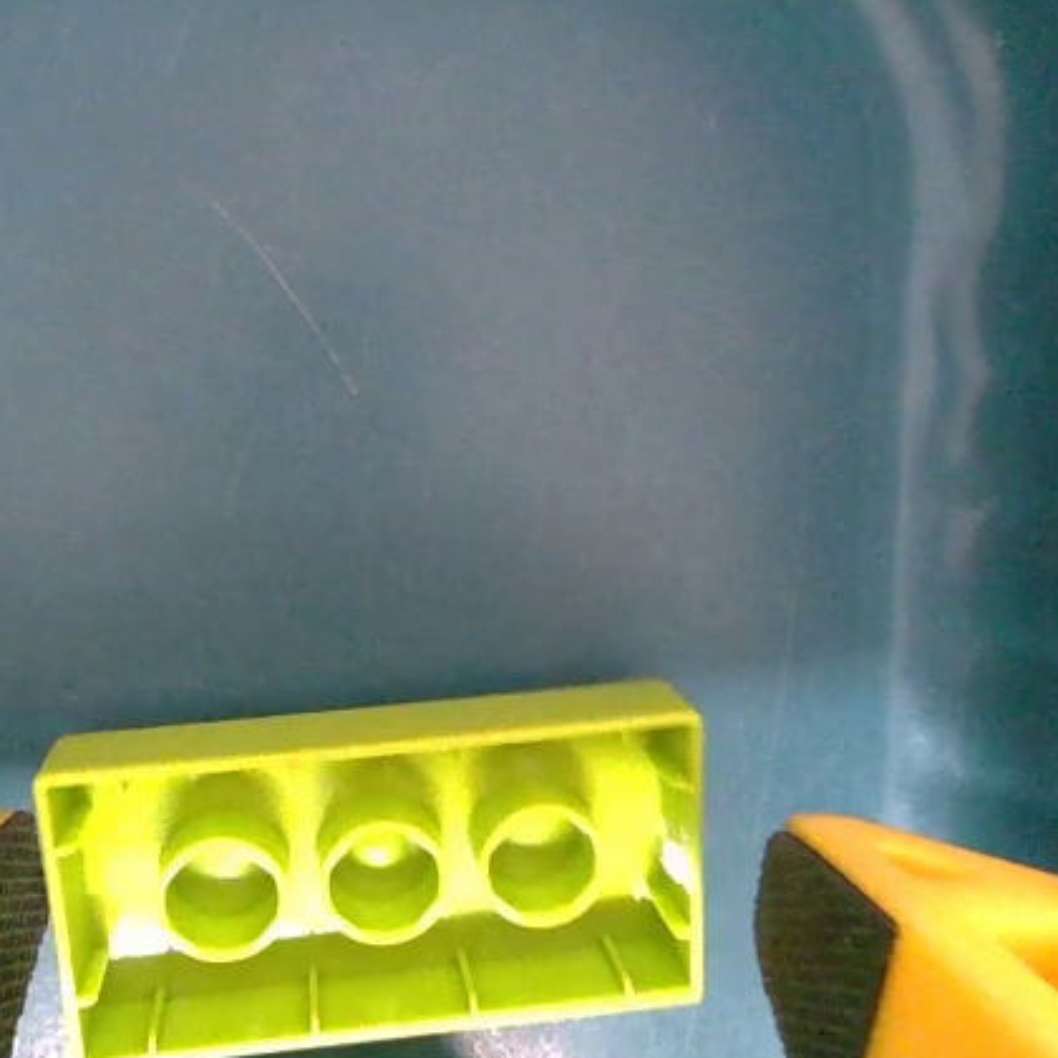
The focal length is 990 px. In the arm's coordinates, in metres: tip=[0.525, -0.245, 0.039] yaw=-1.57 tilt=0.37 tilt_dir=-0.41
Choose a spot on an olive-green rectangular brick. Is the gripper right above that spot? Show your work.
Olive-green rectangular brick: pixel (376, 870)
Where the gripper would land: (396, 847)
Gap right in the image ≈ -0.001 m
Gap up in the image ≈ -0.005 m
Image right, in the arm's axes = (cos(yaw), sin(yaw)) = (cos(-1.57), sin(-1.57)) = (0.001, -1.000)
Image up, in the arm's axes = (-sin(yaw), cos(yaw)) = (1.000, 0.001)
Move = gap right × image right + gap up × image up = -0.001 × (0.001, -1.000) + (-0.005) × (1.000, 0.001) = (-0.005, 0.001) m
New position = tip + move = (0.525, -0.245) + (-0.005, 0.001) = (0.520, -0.244) m
Length of the move = √((-0.005)² + 0.001²) = 0.005 m
Lined up (within 0.02 m)? 0.005 < 0.02, so yes
